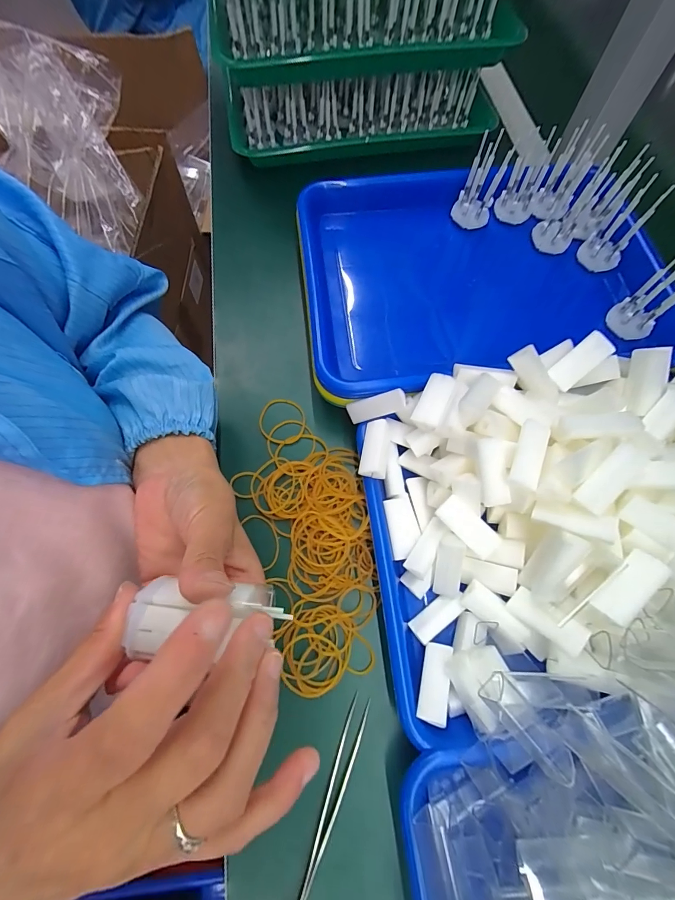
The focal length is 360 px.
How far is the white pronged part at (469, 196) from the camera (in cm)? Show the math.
Opposite edges: (502, 129), (465, 230)
True span ≈ 10.5 cm
Apparent span = √((502 - 465)² + (230 - 129)²) = 108 px
Depth = focal length · true span / apparent span = 360 · 10.5 / 108 = 35.0 cm
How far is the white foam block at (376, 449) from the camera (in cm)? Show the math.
Opposite edges: (381, 418), (371, 477)
True span ≈ 4.7 cm
Apparent span = √((381 - 371)² + (477 - 418)²) = 60 px
Depth = focal length · true span / apparent span = 360 · 4.7 / 60 = 28.2 cm
